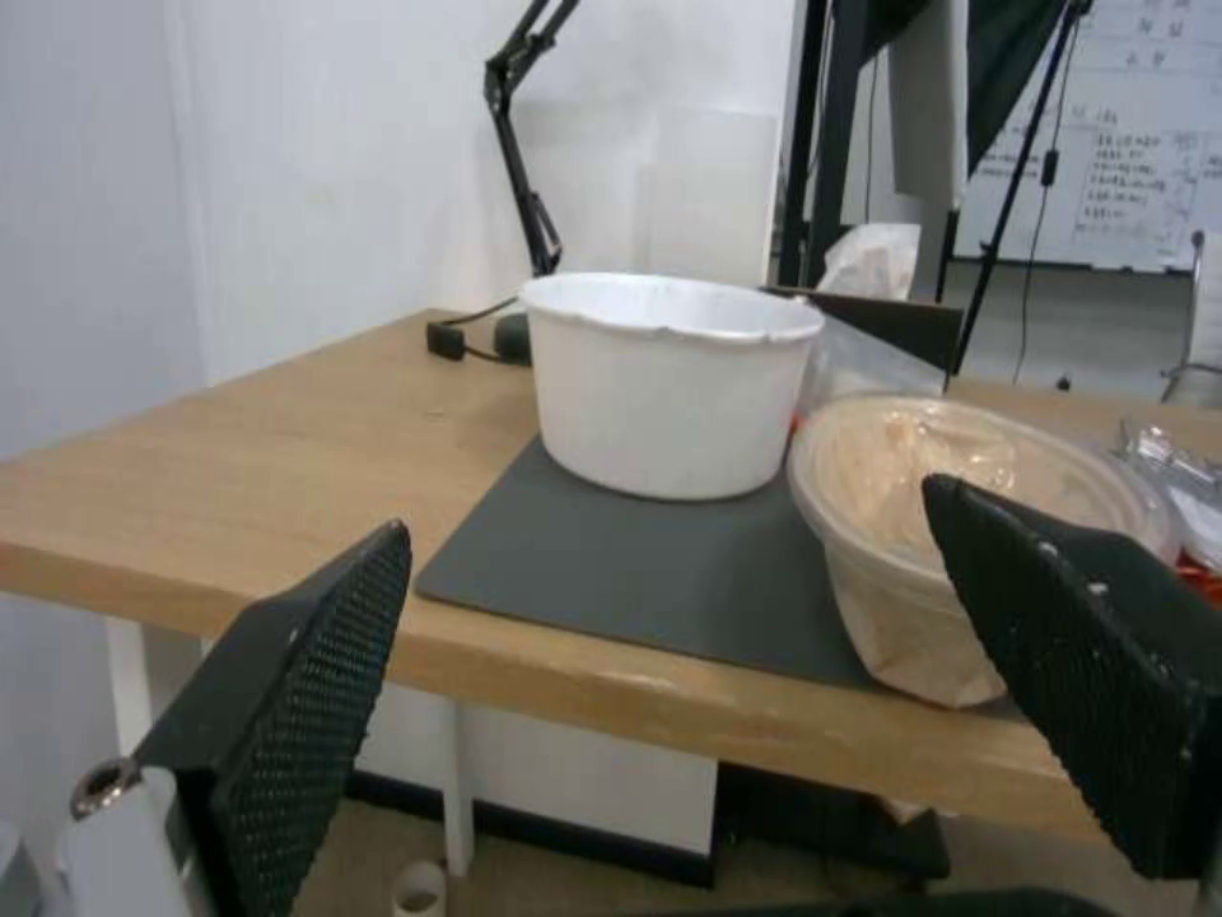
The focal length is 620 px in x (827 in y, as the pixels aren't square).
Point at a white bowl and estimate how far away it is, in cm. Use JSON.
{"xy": [668, 380], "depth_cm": 38.6}
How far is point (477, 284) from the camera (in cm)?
92.5
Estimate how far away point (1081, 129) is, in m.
2.235
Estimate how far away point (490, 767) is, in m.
1.156
